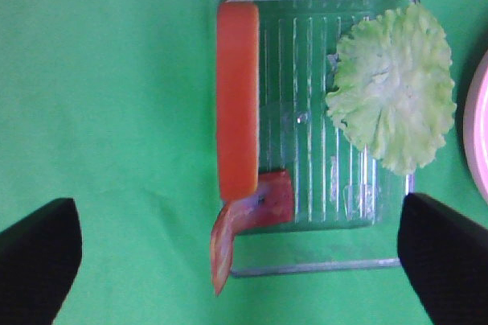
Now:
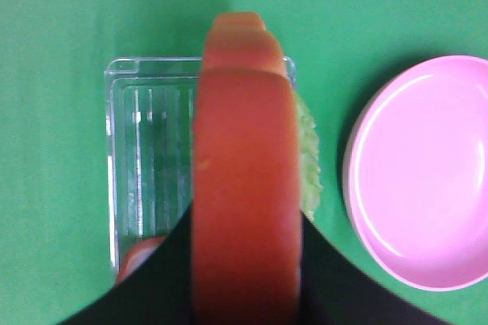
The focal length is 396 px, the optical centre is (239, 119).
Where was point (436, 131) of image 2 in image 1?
out of view
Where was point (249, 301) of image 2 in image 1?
moved
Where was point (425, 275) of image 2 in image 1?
out of view
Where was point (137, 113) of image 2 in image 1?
hidden
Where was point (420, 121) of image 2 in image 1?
out of view
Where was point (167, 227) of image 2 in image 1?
[269, 164]
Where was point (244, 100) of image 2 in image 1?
moved
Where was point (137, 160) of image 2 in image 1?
hidden
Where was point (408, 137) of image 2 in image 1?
out of view
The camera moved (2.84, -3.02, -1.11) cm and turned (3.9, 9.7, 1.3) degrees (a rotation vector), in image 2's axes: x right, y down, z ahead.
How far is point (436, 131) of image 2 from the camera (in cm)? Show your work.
Same point in image 1: out of view, so can't triangulate
Estimated depth ≈ 37.4 cm
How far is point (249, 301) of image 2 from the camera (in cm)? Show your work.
Same point in image 1: it moved, so can't triangulate
Estimated depth ≈ 6.5 cm
